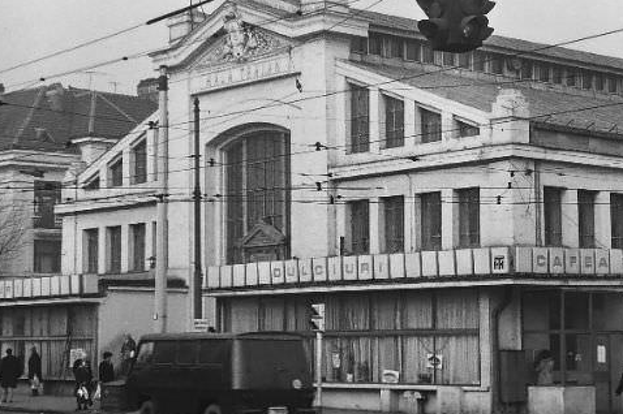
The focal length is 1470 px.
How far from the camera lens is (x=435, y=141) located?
1840 inches

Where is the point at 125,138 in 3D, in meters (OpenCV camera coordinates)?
(-7.58, -2.79, 60.16)

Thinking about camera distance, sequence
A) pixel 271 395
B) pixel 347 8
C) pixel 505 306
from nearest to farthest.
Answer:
pixel 271 395, pixel 505 306, pixel 347 8

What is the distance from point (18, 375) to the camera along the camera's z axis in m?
53.0

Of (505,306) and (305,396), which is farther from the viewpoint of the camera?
(505,306)

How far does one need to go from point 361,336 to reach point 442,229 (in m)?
4.22

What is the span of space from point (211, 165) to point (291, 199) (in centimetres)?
523

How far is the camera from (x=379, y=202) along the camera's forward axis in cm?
4886

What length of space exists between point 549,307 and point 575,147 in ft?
18.9

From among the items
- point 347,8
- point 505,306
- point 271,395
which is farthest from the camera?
point 347,8

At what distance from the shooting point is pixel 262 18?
52791mm

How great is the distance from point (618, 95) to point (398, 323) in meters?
20.9

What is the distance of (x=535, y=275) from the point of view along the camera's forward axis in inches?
1608

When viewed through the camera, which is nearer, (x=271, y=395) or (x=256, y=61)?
(x=271, y=395)

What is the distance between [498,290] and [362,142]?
32.8 ft

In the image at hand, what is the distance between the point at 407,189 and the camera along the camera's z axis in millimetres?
47540

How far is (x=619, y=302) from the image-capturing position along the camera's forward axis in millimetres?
43642

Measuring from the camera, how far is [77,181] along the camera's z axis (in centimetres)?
6342

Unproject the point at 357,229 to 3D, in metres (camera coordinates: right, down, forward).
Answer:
(1.57, 0.78, 49.98)

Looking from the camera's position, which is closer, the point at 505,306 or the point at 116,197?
the point at 505,306

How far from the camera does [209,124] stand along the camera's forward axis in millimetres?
56066

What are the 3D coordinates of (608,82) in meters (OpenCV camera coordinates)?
(12.45, -5.23, 61.70)

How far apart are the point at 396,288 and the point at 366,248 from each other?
19.1 feet
